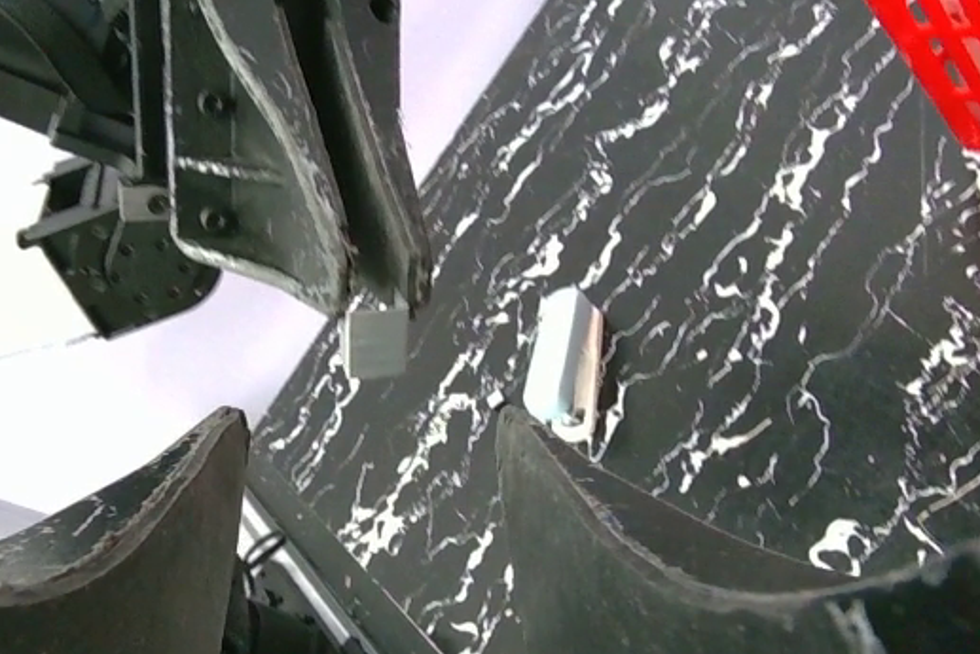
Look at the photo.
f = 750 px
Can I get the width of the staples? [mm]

13

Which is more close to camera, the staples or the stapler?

staples

